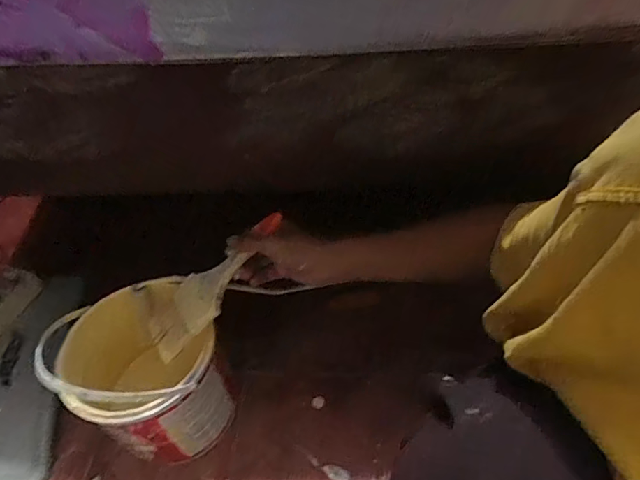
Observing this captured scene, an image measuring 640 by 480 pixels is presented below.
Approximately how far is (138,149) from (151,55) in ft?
0.425

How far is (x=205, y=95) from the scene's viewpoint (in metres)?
0.453

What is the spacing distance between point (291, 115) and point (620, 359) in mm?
338

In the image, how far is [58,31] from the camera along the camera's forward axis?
366mm

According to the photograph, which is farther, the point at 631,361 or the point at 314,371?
the point at 314,371

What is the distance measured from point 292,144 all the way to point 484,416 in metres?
0.316

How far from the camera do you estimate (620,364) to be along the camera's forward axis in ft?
0.791

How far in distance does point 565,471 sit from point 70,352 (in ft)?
1.780

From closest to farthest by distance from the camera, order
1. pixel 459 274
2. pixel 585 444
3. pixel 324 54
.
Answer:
pixel 585 444 → pixel 324 54 → pixel 459 274

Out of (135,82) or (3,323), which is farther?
(3,323)

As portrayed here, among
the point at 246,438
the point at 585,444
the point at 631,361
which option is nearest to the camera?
the point at 631,361

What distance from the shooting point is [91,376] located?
1.961ft

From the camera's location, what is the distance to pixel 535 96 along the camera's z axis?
1.475ft

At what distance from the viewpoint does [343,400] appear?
687mm

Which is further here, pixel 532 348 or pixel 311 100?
pixel 311 100

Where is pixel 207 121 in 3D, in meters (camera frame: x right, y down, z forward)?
(-0.110, -0.117, 0.471)

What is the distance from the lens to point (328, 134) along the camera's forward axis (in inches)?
18.88

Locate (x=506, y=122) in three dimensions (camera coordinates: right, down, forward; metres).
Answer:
(0.183, -0.115, 0.473)

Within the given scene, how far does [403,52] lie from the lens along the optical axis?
393mm

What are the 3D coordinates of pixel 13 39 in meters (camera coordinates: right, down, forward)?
(-0.241, -0.158, 0.376)

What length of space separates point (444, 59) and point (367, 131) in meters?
0.104

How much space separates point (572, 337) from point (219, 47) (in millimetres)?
319

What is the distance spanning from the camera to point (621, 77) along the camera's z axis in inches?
16.96
